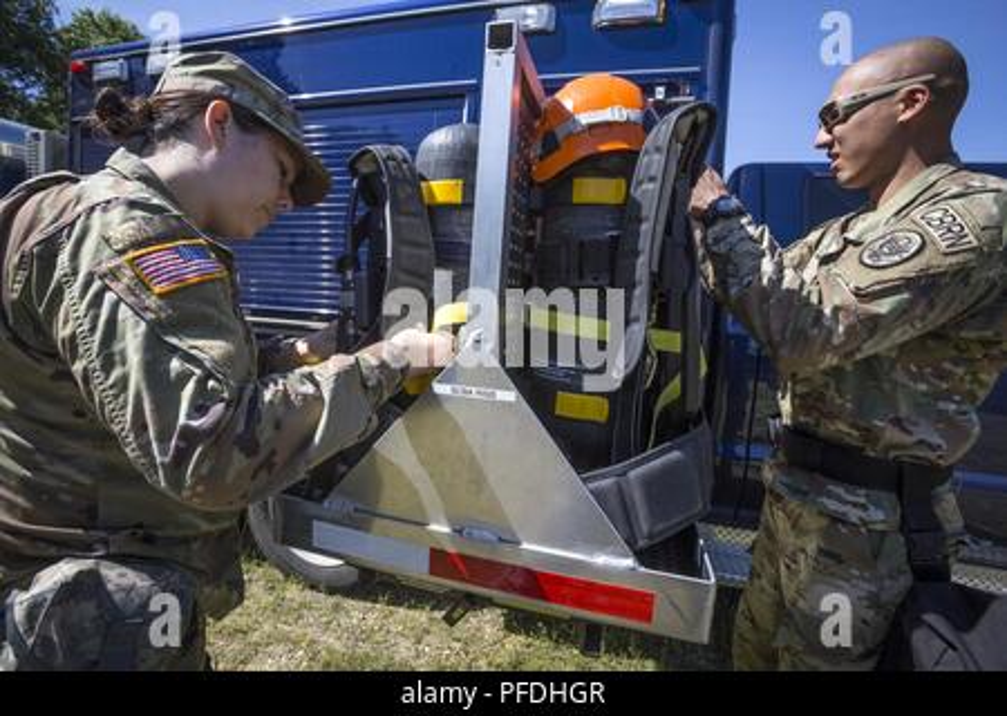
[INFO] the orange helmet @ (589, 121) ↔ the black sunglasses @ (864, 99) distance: 1.4 ft
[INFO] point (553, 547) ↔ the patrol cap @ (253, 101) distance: 2.4 ft
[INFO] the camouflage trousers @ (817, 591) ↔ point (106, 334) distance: 3.4 ft
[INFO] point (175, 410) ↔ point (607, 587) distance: 2.1 ft
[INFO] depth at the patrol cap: 3.6 ft
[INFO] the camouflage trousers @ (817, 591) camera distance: 4.3 ft
